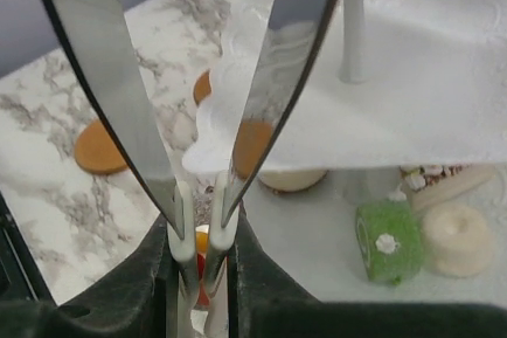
- gripper aperture needed for the small toy pastry at pixel x=459, y=239? (in centimeters)
- Best guess: 4.5 cm.
- distance from camera to the small toy pastry at pixel x=459, y=239? (in centimeters)
- Depth: 32.2 cm.
